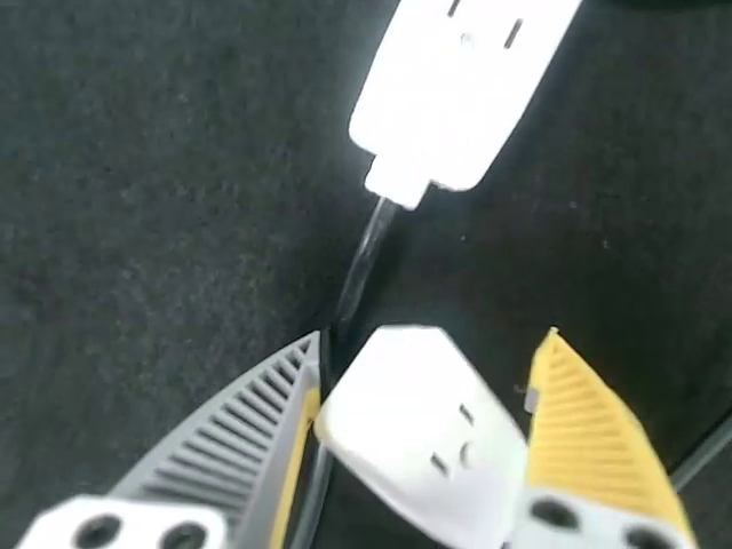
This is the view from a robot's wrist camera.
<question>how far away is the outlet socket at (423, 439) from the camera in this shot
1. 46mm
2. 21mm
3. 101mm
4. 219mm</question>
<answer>3</answer>
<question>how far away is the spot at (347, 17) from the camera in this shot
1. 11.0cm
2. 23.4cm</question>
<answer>1</answer>
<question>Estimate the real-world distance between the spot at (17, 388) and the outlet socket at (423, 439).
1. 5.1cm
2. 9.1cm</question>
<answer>2</answer>
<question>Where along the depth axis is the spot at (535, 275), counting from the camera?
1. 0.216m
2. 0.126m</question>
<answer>2</answer>
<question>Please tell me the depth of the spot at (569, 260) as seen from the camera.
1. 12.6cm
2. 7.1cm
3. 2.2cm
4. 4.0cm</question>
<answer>1</answer>
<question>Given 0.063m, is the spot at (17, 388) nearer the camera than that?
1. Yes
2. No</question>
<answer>2</answer>
